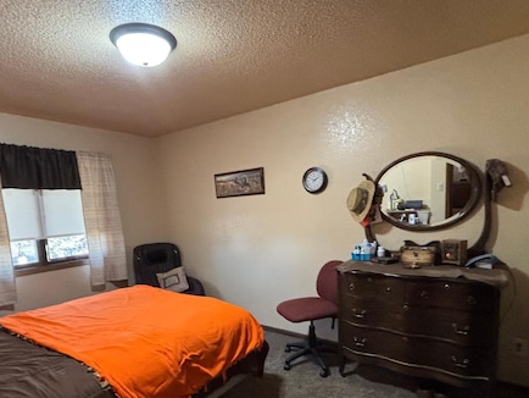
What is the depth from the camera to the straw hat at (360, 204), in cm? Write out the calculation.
Opposite edges: (371, 180), (355, 221)
True span across the line of sight ≈ 37.6 cm
Apparent span = √((371 - 355)² + (221 - 180)²) = 44 px
Focal length ≈ 330 px
Distance from the camera = focal length · true span / apparent span = 330 · 37.6 / 44 = 282.0 cm
